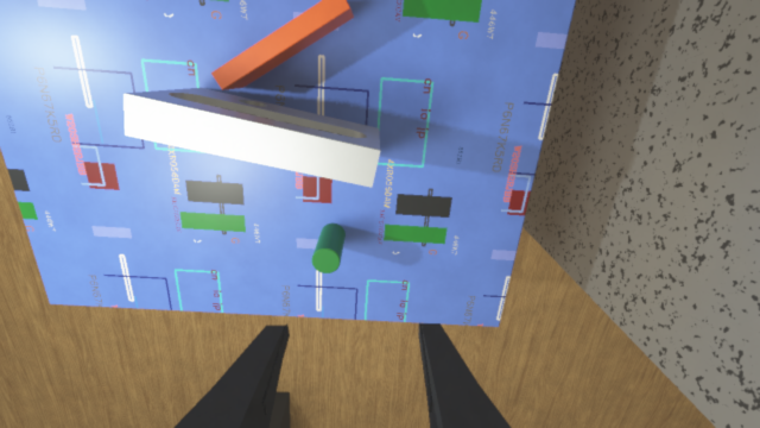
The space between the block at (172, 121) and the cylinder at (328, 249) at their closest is 10 centimeters.
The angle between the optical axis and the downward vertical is 21 deg.
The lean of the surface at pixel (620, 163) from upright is 0 deg.
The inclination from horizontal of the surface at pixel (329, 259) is 0 deg.
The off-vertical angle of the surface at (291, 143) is 90 deg.
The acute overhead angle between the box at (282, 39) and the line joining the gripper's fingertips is 28 deg.
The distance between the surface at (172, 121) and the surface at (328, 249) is 19 centimeters.
